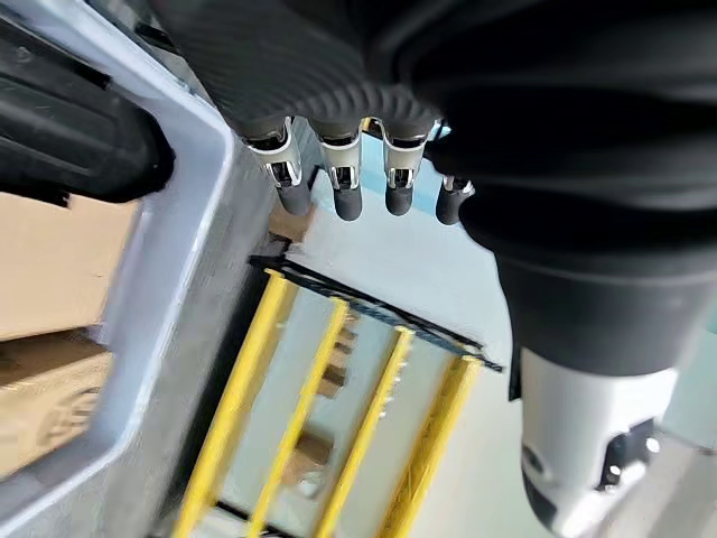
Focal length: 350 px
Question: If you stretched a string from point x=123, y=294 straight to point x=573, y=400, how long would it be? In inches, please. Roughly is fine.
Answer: 22 in

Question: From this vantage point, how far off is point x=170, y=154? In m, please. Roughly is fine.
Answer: 0.40 m

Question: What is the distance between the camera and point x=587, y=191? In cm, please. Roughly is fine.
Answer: 5 cm

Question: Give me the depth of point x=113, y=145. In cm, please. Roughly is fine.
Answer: 34 cm

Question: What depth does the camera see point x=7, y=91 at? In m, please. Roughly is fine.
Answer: 0.25 m

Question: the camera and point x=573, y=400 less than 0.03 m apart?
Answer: nope

